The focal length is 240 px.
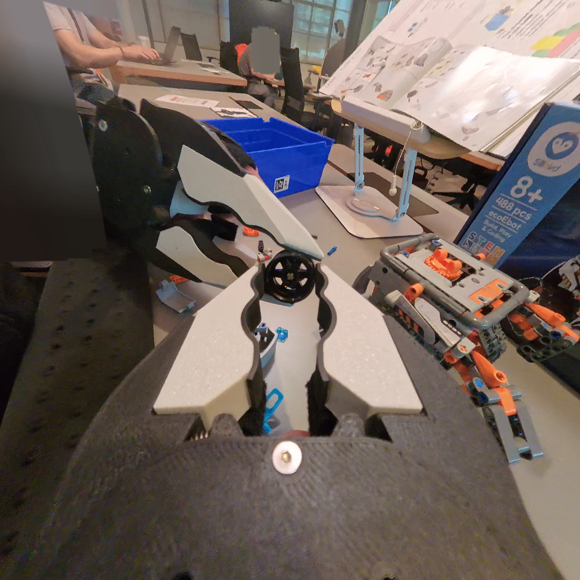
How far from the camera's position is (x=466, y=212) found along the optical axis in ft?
7.382

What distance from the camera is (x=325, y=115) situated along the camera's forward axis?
2.719 meters

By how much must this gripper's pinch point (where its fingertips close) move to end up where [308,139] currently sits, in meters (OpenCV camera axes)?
(0.042, -0.338, 0.419)

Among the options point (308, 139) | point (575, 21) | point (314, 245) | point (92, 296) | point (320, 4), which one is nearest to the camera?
point (314, 245)

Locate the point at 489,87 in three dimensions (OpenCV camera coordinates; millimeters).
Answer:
(250, -254, 304)

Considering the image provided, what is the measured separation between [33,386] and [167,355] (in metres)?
0.205

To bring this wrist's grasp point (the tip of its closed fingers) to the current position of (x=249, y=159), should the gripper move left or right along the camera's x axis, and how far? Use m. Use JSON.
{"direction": "left", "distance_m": 0.026}

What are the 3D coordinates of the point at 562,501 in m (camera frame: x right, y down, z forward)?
(0.216, 0.167, 0.193)

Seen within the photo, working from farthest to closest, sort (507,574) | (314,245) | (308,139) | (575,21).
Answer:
(308,139) > (575,21) > (314,245) > (507,574)

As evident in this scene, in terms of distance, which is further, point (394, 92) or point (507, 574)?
point (394, 92)

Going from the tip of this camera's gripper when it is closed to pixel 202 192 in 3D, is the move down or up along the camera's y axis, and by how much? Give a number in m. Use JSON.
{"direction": "up", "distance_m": 0.043}

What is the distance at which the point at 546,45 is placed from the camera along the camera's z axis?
28.9 centimetres

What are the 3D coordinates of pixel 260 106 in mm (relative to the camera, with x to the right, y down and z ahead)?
(-167, -1040, 1380)

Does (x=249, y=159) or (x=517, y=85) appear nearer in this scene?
(x=249, y=159)

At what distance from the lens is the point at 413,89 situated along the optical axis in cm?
36.6

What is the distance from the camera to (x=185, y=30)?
4.525m

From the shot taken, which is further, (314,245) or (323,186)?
(323,186)

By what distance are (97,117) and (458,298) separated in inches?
10.33

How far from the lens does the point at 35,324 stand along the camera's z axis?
0.743 feet

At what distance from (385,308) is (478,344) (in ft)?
0.236

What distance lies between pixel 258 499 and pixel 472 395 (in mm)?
164

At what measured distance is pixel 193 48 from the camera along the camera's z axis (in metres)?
3.797

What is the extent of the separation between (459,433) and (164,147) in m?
0.185

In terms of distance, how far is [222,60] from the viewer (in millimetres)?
3291

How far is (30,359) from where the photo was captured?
20.4cm

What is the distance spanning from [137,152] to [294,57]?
9.166ft

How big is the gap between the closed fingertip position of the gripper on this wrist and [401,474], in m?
0.119
